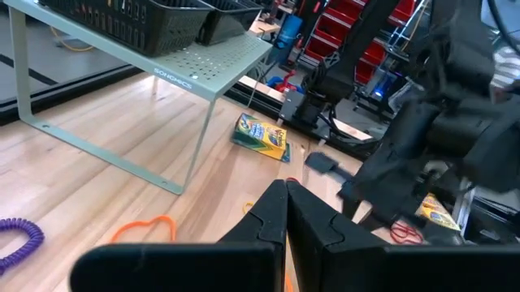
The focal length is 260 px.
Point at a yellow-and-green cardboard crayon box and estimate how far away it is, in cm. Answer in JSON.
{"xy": [257, 135], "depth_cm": 48.3}
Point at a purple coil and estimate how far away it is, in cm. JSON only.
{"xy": [20, 255], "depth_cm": 21.7}
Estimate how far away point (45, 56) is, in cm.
188.4
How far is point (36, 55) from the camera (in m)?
1.851
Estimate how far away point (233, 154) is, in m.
0.448
